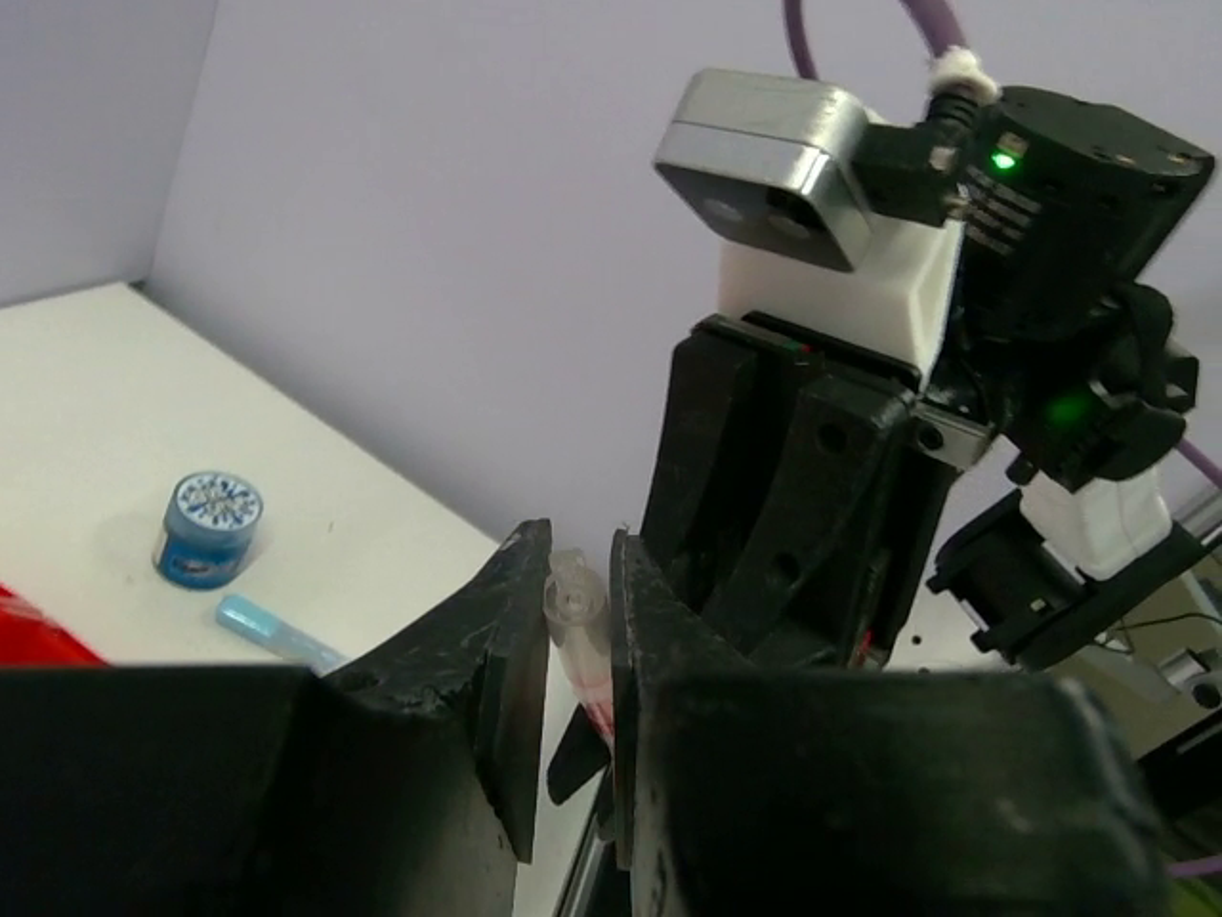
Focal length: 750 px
How long does the blue-patterned round roll at (x=214, y=511) measure from end to end? A rough figure will do. 9 centimeters.
depth of the blue-patterned round roll at (x=214, y=511)
A rough figure will do. 56 centimeters.
